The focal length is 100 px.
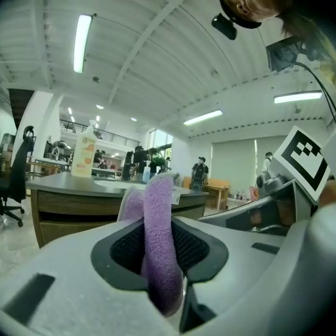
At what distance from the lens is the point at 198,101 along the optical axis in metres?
2.35

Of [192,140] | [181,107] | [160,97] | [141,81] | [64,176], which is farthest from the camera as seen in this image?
[192,140]

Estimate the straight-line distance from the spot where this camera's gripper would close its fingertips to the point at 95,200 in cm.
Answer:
20.8

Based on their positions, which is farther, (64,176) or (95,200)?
(64,176)

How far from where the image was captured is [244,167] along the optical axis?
3213mm

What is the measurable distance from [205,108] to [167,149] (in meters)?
2.83

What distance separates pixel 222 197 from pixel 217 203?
0.32 m

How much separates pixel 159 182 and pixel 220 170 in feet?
14.16

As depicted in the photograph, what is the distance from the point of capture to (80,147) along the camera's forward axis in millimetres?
363

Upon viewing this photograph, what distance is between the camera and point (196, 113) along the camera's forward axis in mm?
2852

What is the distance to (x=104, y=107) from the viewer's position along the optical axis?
7.565 ft

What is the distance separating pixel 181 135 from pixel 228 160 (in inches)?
89.07

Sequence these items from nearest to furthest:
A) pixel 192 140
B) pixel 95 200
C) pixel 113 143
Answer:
1. pixel 95 200
2. pixel 113 143
3. pixel 192 140

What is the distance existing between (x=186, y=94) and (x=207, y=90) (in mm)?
531

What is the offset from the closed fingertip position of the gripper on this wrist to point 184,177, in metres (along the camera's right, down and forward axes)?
(0.789, 0.408, 4.697)

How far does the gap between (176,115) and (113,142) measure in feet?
10.10

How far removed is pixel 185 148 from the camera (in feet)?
16.41

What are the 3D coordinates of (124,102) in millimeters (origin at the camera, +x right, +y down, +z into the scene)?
(-1281, -2039, 2551)

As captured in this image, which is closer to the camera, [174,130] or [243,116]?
[243,116]

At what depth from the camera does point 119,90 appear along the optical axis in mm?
2042

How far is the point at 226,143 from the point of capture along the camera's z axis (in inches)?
148.51

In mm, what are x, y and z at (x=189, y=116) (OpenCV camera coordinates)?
(736, -1689, 3097)

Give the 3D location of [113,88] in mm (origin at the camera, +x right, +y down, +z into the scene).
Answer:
(-1244, -1938, 1774)

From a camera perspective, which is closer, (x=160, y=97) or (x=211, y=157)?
(x=160, y=97)

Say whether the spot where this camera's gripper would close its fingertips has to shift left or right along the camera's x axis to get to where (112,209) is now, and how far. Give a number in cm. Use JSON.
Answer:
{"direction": "left", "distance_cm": 14.8}

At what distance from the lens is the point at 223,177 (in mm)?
3721

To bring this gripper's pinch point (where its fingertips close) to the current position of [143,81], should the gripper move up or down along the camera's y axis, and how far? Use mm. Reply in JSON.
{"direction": "up", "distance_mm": 2072}
